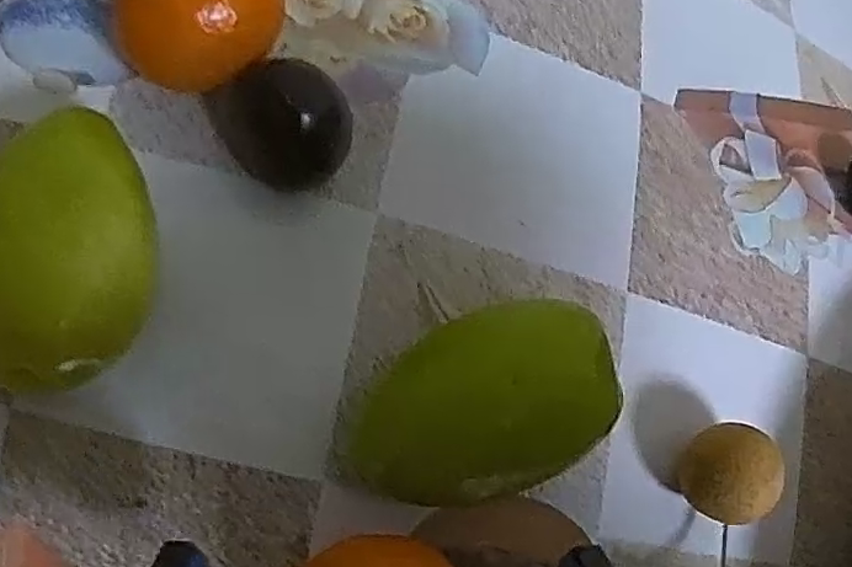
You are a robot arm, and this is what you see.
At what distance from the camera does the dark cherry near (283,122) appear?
14.5 cm.
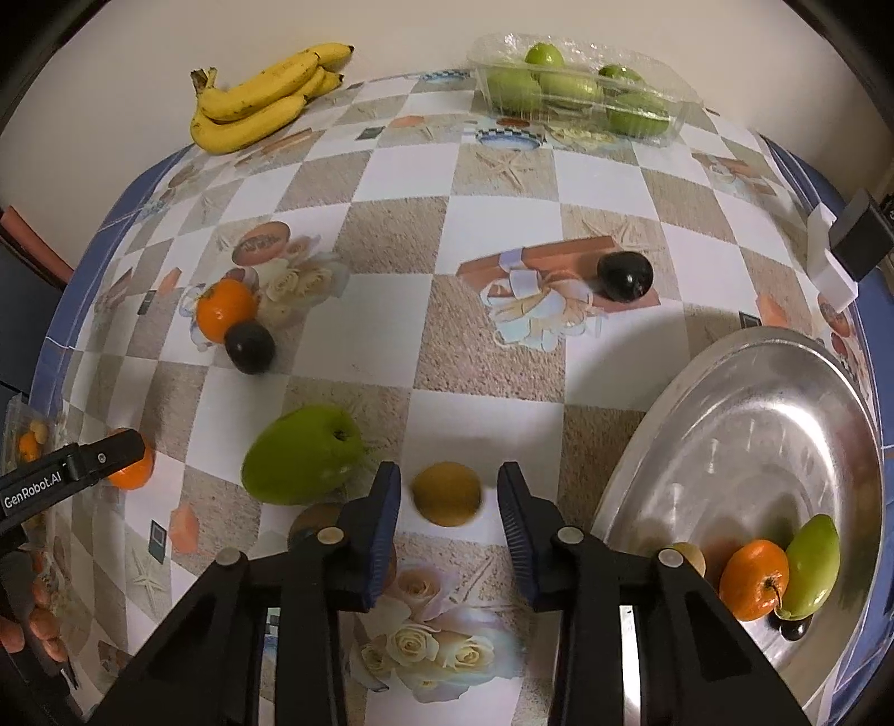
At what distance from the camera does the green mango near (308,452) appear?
11.6 cm.
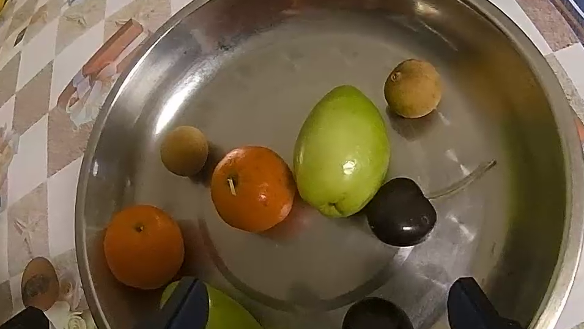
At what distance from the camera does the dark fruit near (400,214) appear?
14.1 cm.
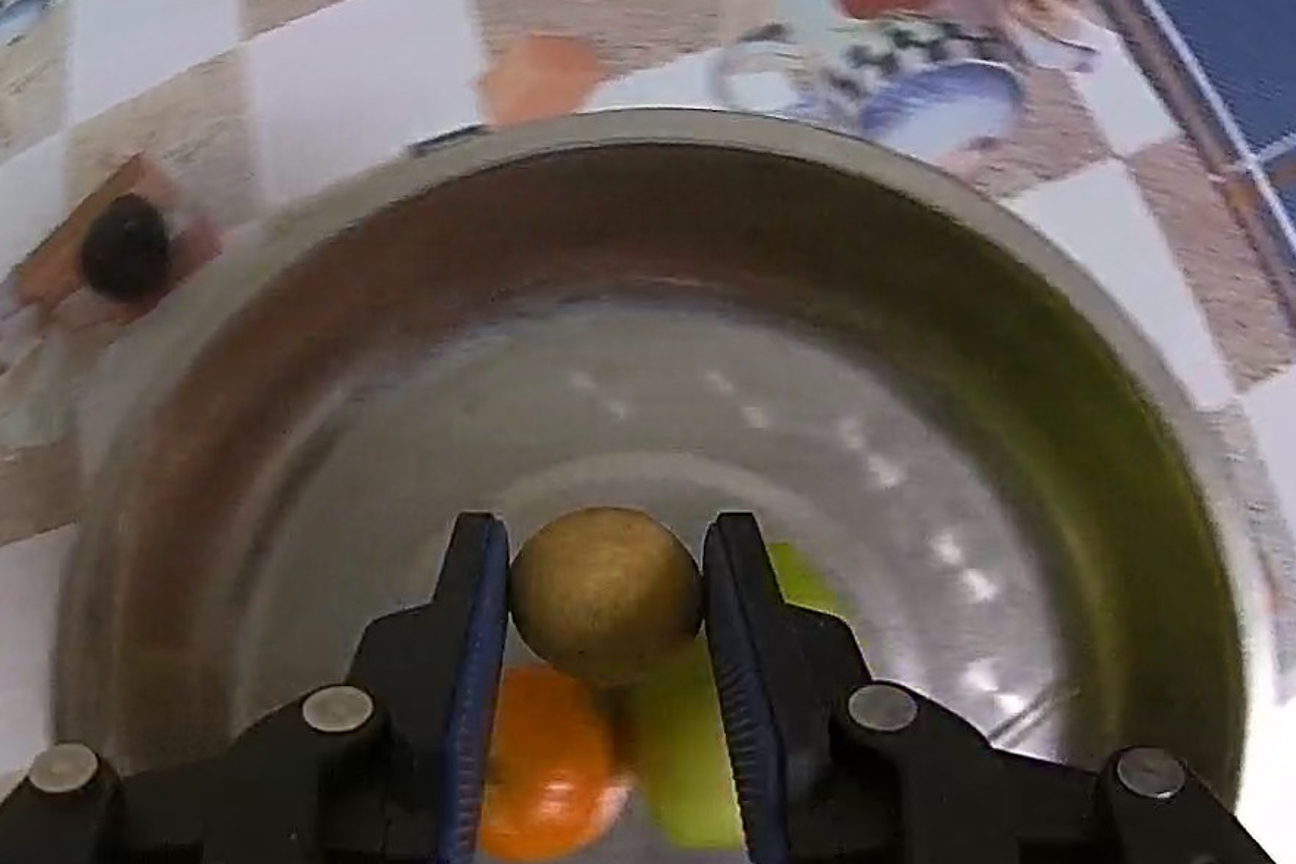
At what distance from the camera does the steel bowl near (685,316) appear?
18.6 cm.
